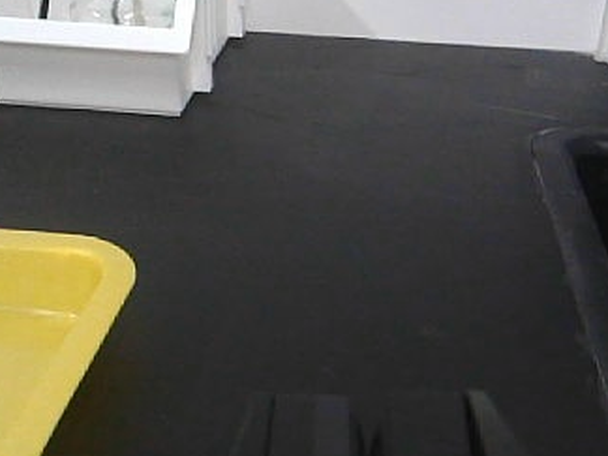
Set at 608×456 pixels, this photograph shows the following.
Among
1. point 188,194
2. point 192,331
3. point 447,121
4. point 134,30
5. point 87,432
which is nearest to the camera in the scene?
point 87,432

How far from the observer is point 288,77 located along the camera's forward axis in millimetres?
724

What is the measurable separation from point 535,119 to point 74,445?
42.6cm

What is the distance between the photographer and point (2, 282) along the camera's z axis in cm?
42.9

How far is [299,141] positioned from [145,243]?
0.161 meters

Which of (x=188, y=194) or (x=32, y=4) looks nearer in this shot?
(x=188, y=194)

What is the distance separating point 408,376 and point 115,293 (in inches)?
5.04

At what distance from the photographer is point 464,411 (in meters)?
0.109

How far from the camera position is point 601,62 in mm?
770

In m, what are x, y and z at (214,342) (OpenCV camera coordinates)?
(-0.039, 0.050, 0.413)

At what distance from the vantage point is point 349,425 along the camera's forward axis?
10.5cm

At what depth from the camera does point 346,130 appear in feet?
2.080

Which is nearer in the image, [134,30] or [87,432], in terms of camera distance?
[87,432]

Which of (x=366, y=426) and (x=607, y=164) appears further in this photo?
(x=607, y=164)

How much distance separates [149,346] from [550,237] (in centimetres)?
22.9

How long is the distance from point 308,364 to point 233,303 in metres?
0.059

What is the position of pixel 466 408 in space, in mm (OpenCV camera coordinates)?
(19, 21, 110)

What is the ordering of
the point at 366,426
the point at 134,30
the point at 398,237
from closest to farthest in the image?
the point at 366,426, the point at 398,237, the point at 134,30

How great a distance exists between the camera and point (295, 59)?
2.493ft

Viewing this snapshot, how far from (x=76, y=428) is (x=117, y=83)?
323mm

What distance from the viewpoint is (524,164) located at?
59.1 centimetres

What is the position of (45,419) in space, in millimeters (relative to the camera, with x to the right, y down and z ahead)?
(-87, 65, 325)

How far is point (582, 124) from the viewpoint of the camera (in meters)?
0.649
